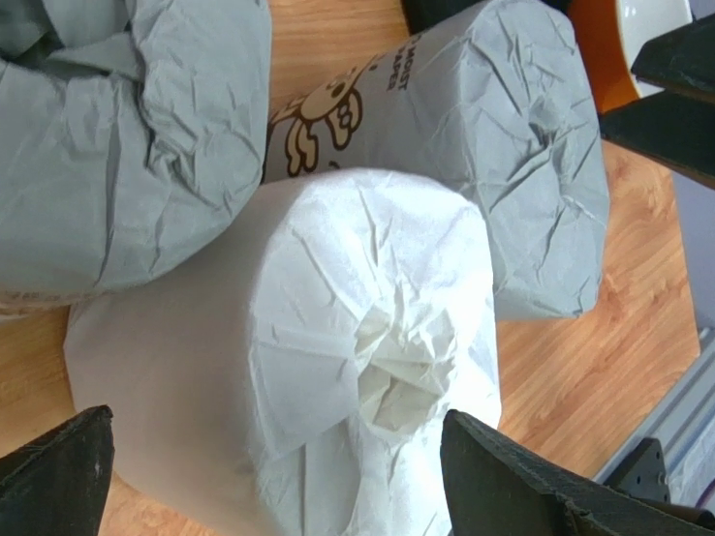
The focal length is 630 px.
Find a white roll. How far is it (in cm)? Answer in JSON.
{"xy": [281, 366], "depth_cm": 14.2}
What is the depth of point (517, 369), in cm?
40.4
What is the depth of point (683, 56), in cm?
22.3
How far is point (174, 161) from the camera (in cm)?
11.6
